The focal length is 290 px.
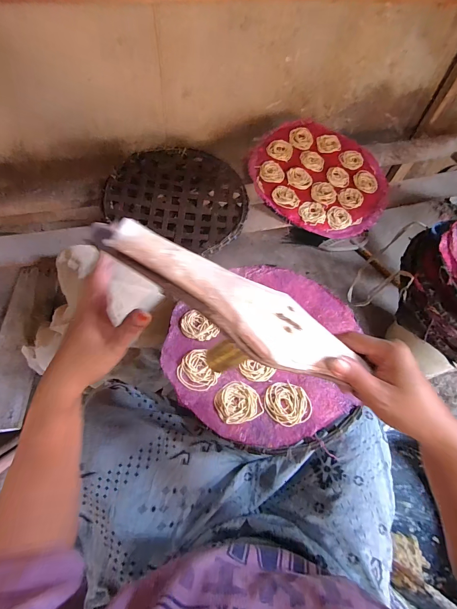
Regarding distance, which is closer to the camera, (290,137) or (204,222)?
(204,222)

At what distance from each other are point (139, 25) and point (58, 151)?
1.431 ft

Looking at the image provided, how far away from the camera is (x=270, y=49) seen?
0.81 m

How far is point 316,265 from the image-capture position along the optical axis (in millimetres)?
1131

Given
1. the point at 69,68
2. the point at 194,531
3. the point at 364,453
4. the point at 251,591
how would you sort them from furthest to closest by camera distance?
the point at 69,68, the point at 364,453, the point at 194,531, the point at 251,591

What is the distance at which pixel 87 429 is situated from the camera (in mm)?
433

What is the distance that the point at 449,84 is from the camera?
975 millimetres

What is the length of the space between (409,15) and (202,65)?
594 millimetres

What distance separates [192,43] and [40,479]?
982mm

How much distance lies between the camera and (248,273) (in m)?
0.61

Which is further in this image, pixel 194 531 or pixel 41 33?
pixel 41 33

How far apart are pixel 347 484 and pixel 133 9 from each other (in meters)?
1.08

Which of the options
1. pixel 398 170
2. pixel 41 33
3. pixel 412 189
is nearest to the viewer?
pixel 41 33

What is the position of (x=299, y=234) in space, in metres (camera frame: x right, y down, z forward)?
(0.289, -0.284, 1.188)

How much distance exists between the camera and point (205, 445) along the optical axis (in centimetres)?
50.0

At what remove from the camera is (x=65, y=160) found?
95.6cm

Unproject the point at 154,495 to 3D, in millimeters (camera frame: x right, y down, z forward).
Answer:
(-108, 280, 429)

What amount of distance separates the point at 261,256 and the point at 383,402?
0.92 m

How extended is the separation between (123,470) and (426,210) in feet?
5.14

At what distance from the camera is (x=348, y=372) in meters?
0.25

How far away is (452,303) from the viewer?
23.78 inches

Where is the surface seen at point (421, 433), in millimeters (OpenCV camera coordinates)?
(164, 110, 249)
